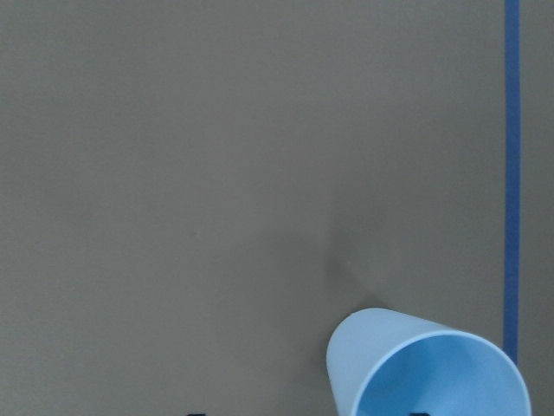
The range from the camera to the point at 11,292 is 223 mm.
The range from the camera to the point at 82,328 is 227 mm.
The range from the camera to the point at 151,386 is 231 mm.
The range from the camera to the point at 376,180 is 246 mm.
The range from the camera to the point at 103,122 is 228 mm.
